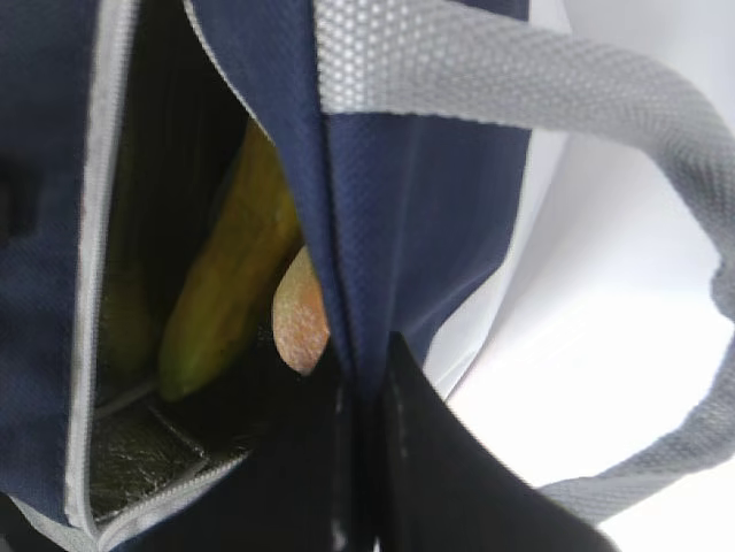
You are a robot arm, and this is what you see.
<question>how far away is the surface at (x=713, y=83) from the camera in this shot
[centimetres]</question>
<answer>23.8</answer>
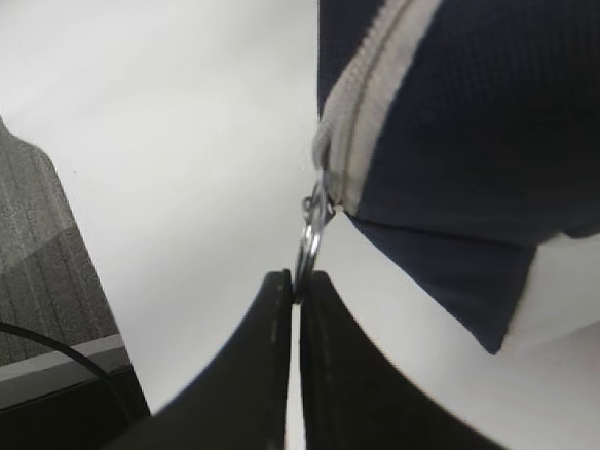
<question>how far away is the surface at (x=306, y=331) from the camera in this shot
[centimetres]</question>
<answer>9.4</answer>
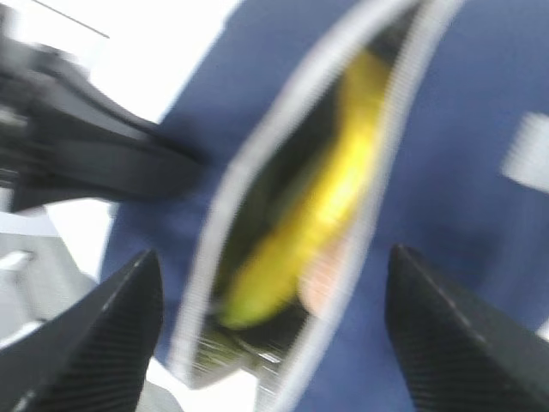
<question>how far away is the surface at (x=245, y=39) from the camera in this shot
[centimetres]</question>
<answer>15.9</answer>
